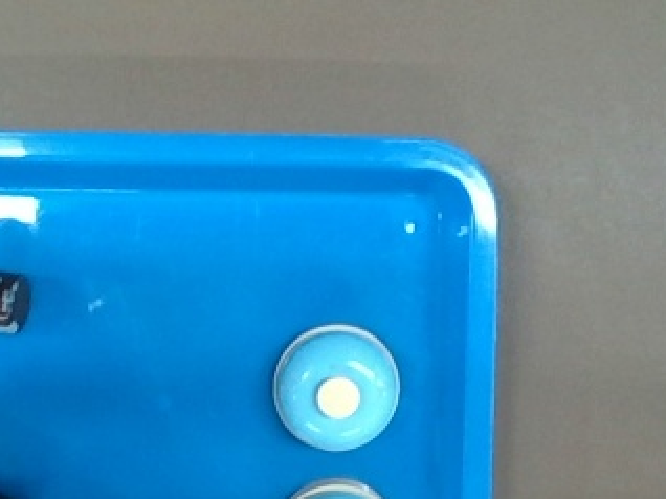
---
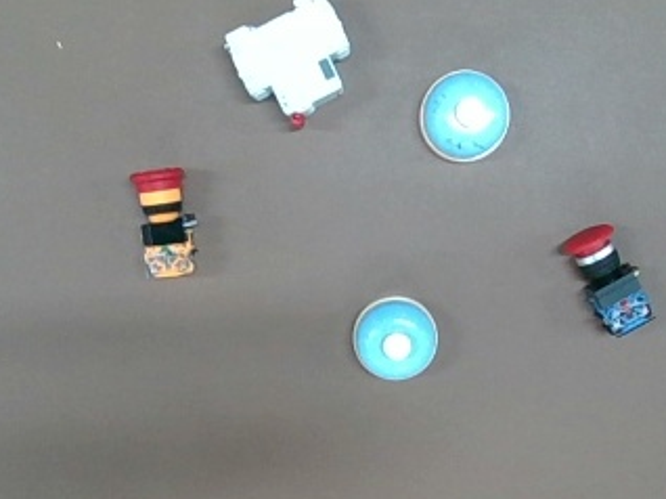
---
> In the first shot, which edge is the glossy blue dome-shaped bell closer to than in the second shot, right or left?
Left
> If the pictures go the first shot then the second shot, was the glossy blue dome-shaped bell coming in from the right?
No
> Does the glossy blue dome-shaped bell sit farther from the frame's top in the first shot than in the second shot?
Yes
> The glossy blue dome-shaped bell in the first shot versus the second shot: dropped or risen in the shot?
Dropped
